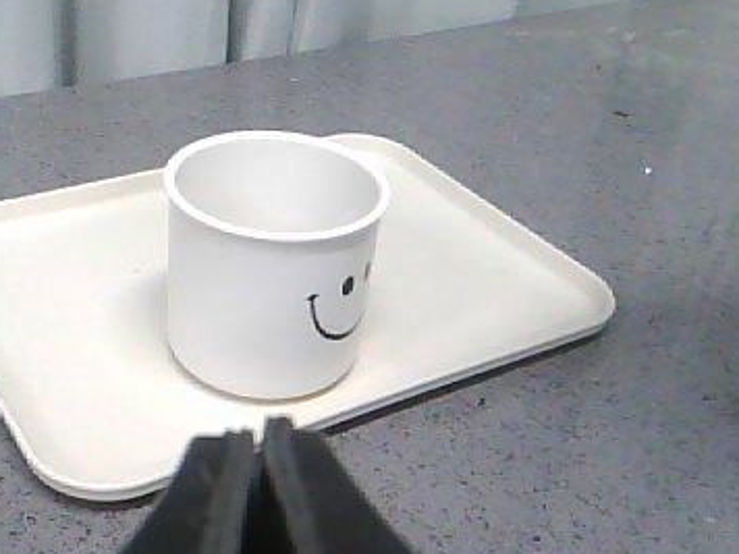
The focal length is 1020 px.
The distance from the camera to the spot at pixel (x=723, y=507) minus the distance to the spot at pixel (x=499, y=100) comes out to -0.33m.
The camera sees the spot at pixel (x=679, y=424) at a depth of 0.47m.
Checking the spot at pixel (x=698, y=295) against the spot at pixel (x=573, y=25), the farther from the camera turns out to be the spot at pixel (x=573, y=25).
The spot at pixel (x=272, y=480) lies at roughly 0.10m from the camera.
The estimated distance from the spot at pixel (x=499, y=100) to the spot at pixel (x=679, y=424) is 0.35m.
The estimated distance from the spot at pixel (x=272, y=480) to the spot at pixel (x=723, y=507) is 0.36m.
